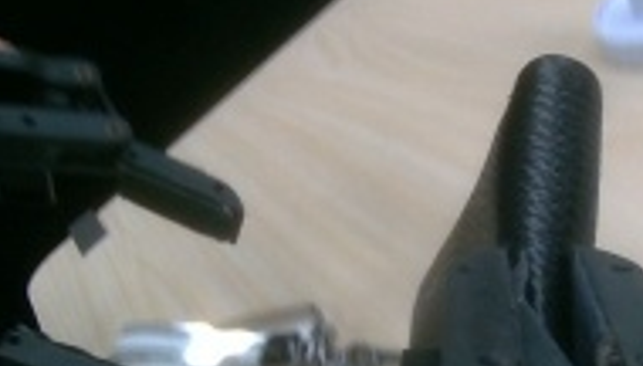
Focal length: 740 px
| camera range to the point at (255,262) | 15 in |
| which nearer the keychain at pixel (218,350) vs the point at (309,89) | the keychain at pixel (218,350) |
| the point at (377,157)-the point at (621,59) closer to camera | the point at (621,59) |
